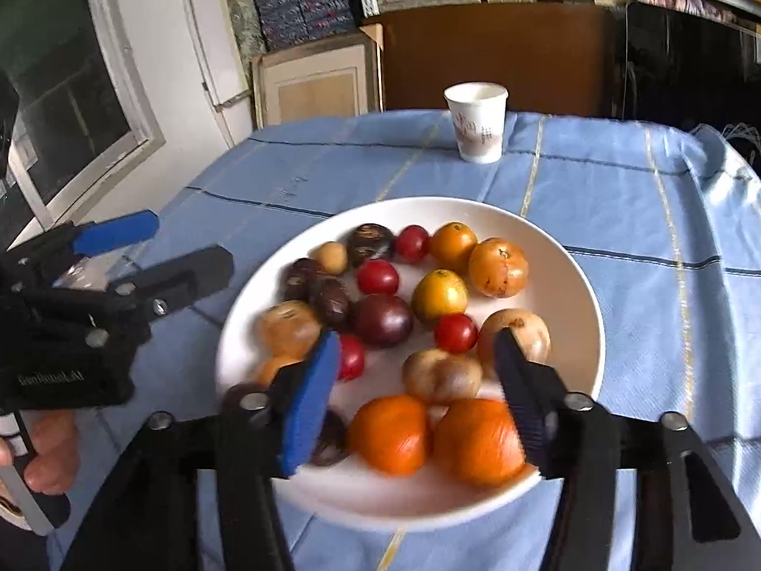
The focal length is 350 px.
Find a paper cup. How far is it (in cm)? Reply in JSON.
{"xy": [477, 121], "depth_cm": 37.0}
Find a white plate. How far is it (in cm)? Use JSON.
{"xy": [579, 281], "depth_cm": 21.5}
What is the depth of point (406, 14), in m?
1.04
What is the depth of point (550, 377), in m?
0.09
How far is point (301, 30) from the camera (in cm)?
126.1
